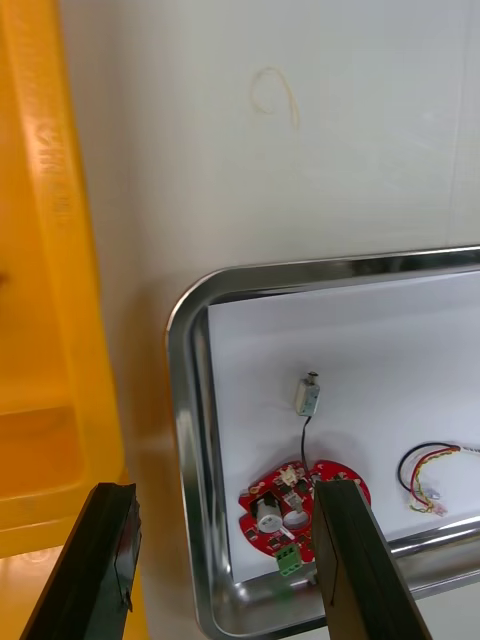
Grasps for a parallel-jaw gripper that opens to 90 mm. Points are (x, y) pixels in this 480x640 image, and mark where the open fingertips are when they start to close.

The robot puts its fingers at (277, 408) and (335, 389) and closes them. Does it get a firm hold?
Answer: Yes

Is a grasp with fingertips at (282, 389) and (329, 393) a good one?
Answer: Yes

